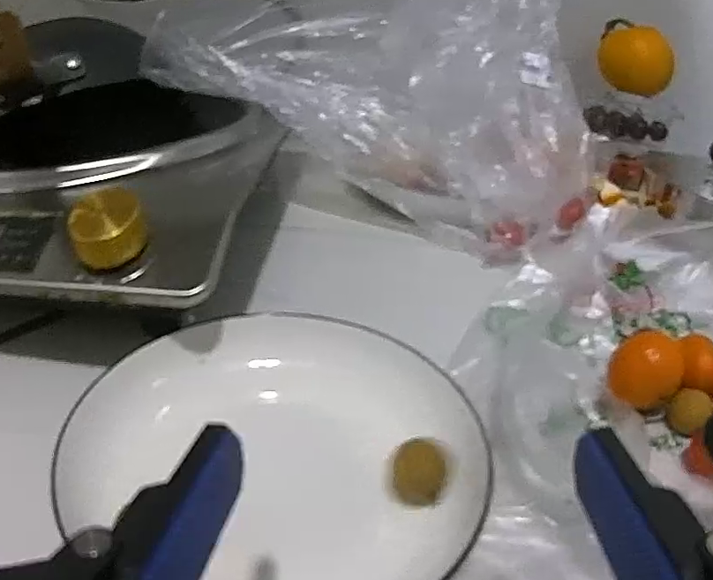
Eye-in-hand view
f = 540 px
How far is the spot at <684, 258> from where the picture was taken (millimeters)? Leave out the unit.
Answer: 335
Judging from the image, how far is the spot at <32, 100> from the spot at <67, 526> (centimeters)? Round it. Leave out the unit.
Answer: 34
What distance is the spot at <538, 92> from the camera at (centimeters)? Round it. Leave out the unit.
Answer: 41
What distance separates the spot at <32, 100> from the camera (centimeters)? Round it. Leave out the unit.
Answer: 36
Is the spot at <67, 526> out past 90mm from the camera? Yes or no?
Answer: yes
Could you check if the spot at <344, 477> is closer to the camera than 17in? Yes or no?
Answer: yes
